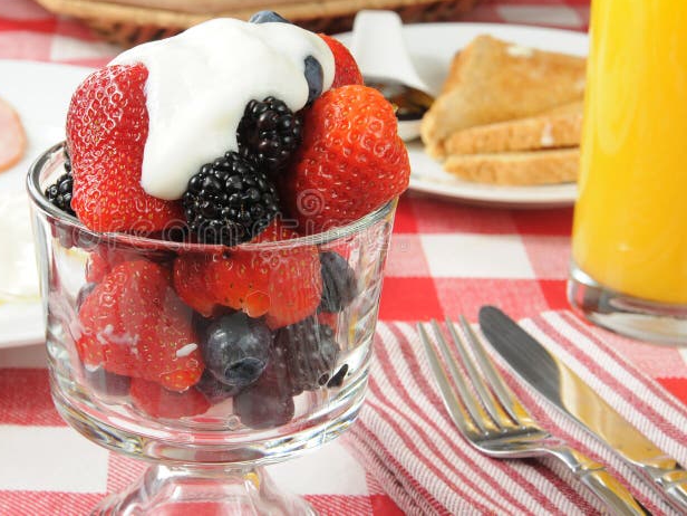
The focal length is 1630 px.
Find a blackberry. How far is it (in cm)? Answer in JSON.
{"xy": [229, 201], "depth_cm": 44.2}
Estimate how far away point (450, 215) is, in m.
0.700
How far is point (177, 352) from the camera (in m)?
0.458
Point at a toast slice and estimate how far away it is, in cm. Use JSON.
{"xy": [500, 88], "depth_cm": 72.5}
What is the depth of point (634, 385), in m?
0.576
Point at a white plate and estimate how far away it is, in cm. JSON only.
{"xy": [434, 73], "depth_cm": 78.7}
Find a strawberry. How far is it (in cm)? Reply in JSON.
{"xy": [114, 154], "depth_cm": 45.5}
